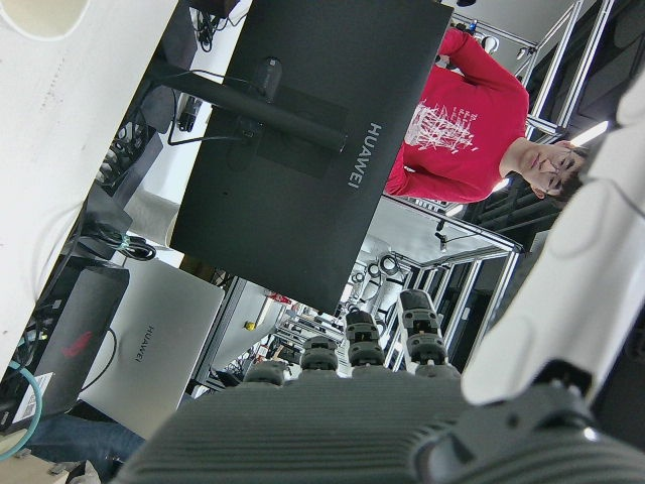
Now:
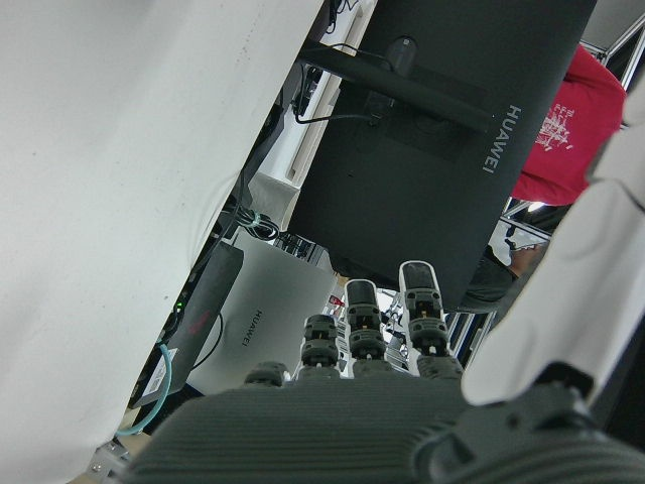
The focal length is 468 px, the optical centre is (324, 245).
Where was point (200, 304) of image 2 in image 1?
[74, 327]
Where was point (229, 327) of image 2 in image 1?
[123, 343]
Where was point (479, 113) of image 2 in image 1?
[332, 134]
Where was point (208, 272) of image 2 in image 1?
[76, 297]
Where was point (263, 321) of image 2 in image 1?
[155, 337]
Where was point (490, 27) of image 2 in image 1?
[349, 48]
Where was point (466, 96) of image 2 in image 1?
[329, 114]
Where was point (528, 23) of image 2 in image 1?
[385, 44]
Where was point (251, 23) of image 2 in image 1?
[55, 68]
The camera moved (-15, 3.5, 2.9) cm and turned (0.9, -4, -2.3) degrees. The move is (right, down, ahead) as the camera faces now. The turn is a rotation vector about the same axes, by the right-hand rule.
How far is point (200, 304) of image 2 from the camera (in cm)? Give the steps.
Same point in image 1: (74, 327)
Lens distortion: small
Corrected for the turn = (74, 327) rotated by (-0.9, 4, 2.3) degrees = (111, 323)
Disparity in x = 111 − 200 = -89 px
Pixels from centre = 111 − 324 = -213 px
Depth = (focal length × move right − pixels from centre × move ahead) ÷ disparity = (468 × (-15) − (-213) × 2.9) ÷ (-89) = (-7020 − (-617.7)) ÷ (-89) = -6402.3 ÷ (-89) = 71.9 cm
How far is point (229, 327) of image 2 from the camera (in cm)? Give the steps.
Same point in image 1: (123, 343)
Lens distortion: small
Corrected for the turn = (123, 343) rotated by (-0.9, 4, 2.3) degrees = (156, 341)
Disparity in x = 156 − 229 = -73 px
Pixels from centre = 156 − 324 = -168 px
Depth = (focal length × move right − pixels from centre × move ahead) ÷ disparity = (468 × (-15) − (-168) × 2.9) ÷ (-73) = (-7020 − (-487.2)) ÷ (-73) = -6532.8 ÷ (-73) = 89.5 cm
